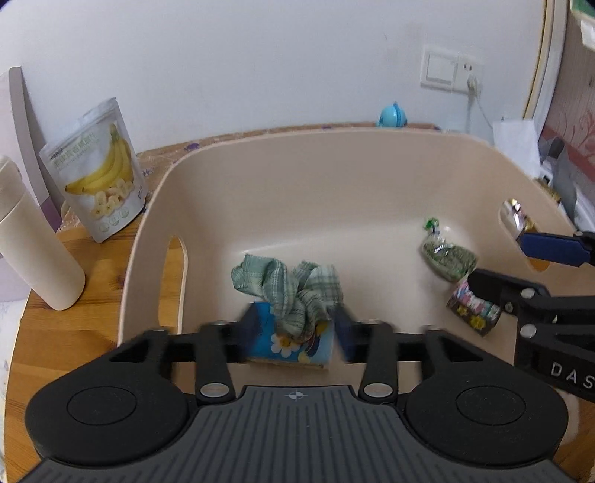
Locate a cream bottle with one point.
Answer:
(34, 242)

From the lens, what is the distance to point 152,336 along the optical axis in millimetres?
86

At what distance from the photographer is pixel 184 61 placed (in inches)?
14.07

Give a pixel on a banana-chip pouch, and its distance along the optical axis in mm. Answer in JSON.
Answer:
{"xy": [100, 175], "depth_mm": 264}

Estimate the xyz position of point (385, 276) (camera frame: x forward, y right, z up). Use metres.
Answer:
(0.250, 0.083, -0.031)

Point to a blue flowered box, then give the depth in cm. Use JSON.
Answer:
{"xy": [268, 342], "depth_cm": 18.3}

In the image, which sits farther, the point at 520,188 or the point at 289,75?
the point at 289,75

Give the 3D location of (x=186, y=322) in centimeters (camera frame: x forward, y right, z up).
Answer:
(16.7, -7.2, -5.2)

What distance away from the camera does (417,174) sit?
0.804 feet

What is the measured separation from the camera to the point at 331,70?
1.376 feet

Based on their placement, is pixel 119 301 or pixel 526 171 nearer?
pixel 119 301

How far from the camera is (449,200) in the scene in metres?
0.27

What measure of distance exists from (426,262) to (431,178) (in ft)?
0.28

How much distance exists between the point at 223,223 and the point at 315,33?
14.32 inches

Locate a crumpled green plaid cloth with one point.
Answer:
(298, 294)

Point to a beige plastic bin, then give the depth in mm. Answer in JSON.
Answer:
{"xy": [335, 149], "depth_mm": 220}

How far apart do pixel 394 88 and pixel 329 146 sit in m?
0.36

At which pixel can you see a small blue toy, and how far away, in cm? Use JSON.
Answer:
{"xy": [392, 116], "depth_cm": 40.4}

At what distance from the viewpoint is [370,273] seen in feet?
0.83

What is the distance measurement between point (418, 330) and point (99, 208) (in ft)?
1.21

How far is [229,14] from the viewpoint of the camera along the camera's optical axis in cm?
31.5

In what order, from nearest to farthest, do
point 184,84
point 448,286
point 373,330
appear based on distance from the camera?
point 373,330 < point 448,286 < point 184,84

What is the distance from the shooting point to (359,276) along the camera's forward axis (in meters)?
0.25
